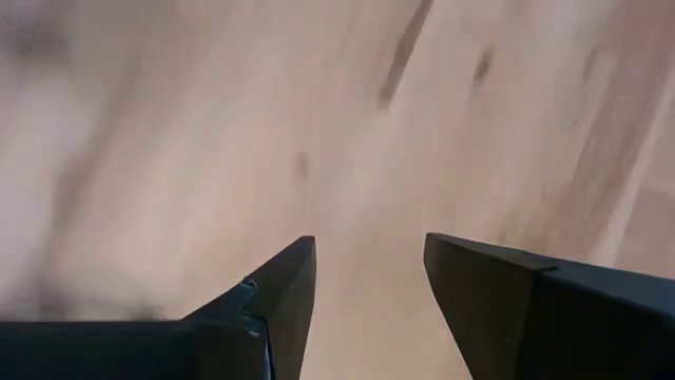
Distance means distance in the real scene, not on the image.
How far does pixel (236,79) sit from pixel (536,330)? 0.234m
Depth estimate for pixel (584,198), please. 0.231m
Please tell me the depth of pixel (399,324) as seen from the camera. 0.222m
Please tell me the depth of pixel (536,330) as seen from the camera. 0.056m
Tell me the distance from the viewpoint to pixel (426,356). 0.220m
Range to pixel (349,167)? 0.233m
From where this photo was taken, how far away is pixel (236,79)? 0.238m
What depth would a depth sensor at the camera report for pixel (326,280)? 0.225m
